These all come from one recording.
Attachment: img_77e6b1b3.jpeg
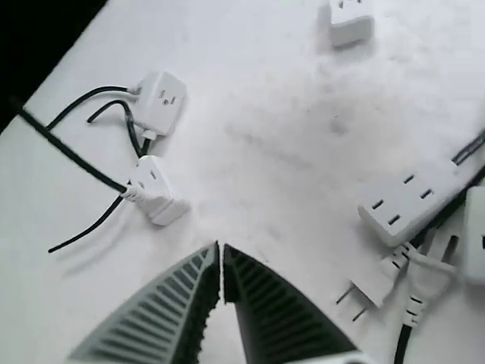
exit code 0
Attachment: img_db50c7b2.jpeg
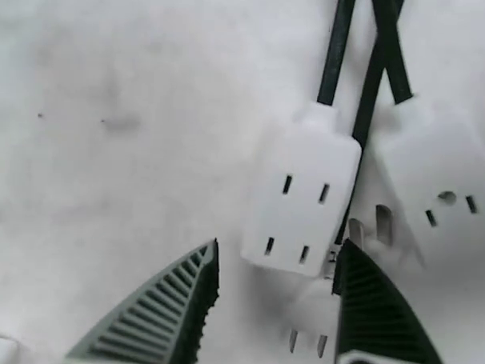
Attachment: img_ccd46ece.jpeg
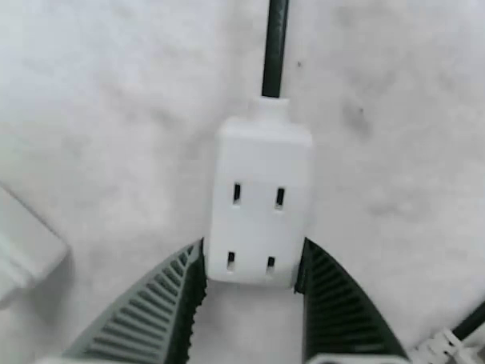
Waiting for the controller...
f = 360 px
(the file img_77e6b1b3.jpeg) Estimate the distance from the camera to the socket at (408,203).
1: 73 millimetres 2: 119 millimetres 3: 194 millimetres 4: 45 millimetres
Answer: 3: 194 millimetres
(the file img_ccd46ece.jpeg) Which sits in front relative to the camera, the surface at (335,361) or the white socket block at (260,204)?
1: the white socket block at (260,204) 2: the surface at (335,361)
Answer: 2: the surface at (335,361)
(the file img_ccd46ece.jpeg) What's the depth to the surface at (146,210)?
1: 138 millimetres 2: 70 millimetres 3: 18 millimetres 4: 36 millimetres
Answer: 1: 138 millimetres
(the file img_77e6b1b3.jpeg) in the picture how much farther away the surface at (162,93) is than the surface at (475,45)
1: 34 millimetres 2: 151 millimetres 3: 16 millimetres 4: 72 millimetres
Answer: 4: 72 millimetres
